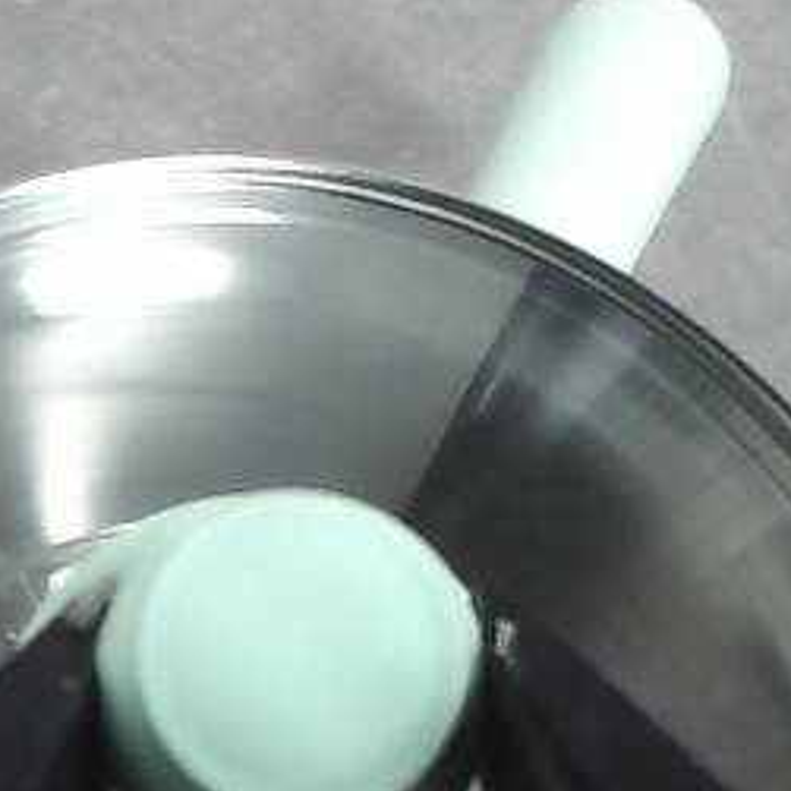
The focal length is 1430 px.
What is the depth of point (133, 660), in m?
0.103
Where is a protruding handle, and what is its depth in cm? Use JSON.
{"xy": [616, 111], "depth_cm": 23.1}
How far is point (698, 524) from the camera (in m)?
0.163
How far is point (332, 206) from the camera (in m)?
0.176
